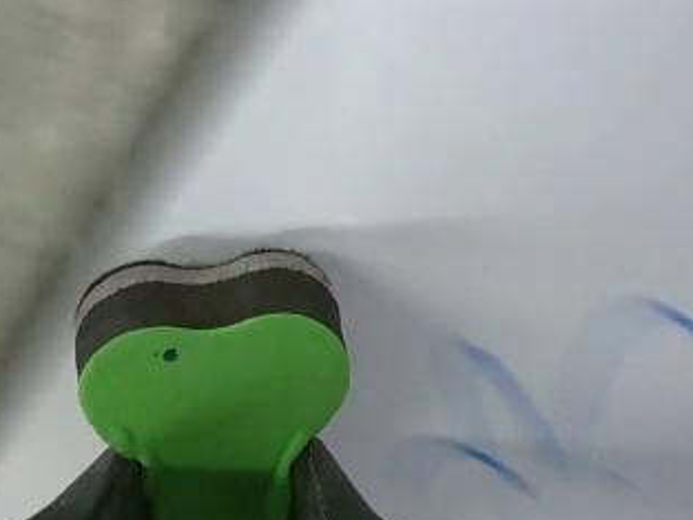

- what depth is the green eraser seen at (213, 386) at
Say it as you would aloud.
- eleven centimetres
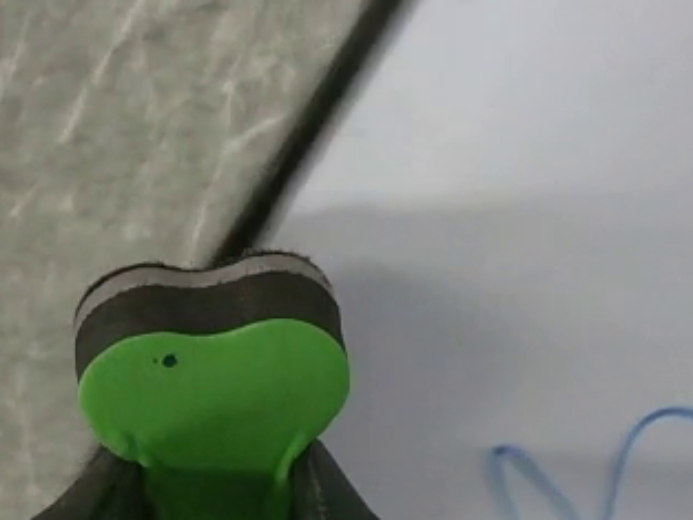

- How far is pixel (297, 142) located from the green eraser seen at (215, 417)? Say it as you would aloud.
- twenty centimetres
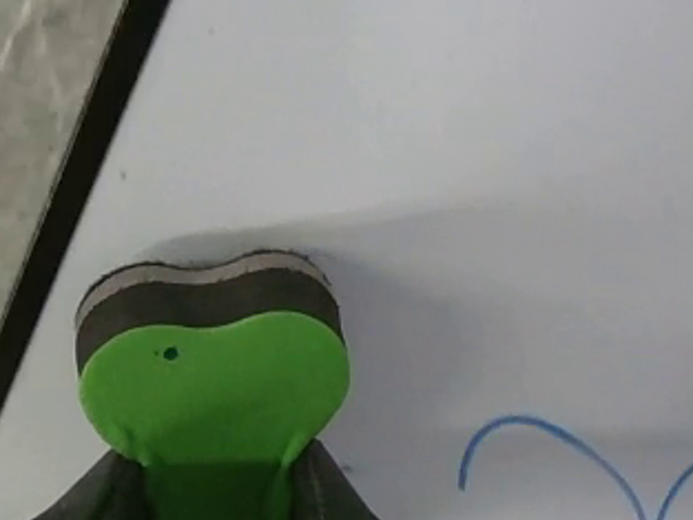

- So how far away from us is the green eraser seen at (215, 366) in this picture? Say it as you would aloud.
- eleven centimetres
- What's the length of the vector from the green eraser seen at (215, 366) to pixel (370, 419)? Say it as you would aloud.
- five centimetres
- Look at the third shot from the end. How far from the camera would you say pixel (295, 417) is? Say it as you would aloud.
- twelve centimetres
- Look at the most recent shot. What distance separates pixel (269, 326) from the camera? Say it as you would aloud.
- eleven centimetres
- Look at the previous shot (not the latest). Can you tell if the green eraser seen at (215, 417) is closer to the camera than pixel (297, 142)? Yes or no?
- yes
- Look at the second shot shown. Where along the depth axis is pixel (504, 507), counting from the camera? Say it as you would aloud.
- twenty-eight centimetres
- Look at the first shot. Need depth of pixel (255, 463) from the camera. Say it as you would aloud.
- twelve centimetres
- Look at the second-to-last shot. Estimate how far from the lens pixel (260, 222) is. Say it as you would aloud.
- thirty-two centimetres
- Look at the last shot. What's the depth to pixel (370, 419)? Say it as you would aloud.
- sixteen centimetres
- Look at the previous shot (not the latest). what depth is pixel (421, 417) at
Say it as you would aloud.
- twenty-nine centimetres
